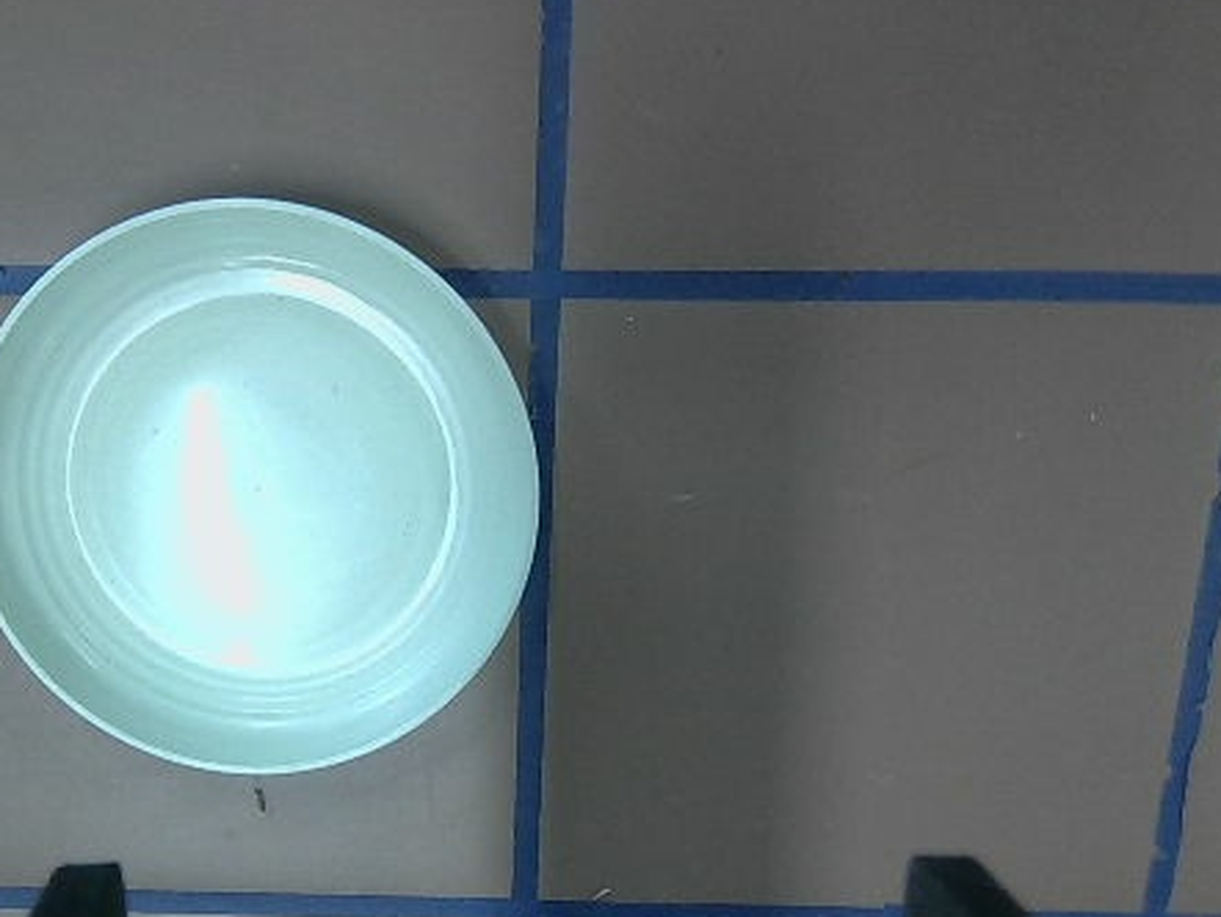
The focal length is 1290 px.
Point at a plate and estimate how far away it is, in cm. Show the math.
Pixel: (247, 468)
Edges: (248, 200), (248, 771)
Apparent size = 771 - 200 = 571 px
Real size: about 19.5 cm
Distance = focal length * real size / apparent size = 1290 * 19.5 / 571 = 44.1 cm
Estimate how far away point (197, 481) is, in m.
0.46
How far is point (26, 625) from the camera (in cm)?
45.2
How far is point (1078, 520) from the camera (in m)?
0.45
